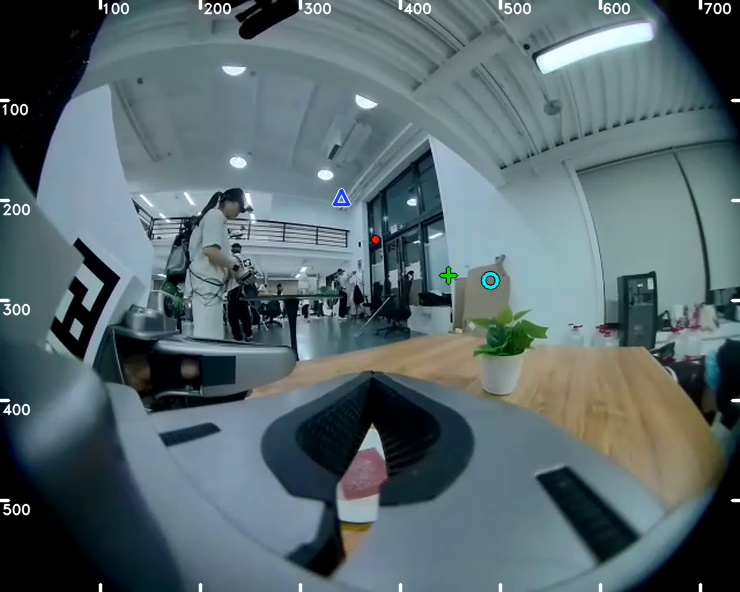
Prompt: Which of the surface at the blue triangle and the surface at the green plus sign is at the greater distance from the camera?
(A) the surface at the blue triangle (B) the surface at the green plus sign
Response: (A) the surface at the blue triangle

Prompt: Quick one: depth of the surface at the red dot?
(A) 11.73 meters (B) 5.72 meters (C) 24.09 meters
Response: (B) 5.72 meters

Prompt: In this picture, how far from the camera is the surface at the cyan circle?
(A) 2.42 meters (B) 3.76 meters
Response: (A) 2.42 meters

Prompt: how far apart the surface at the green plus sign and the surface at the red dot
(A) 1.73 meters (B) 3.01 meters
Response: (B) 3.01 meters

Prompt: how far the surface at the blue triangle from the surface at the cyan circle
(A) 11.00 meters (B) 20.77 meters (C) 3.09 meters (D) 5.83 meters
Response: (D) 5.83 meters

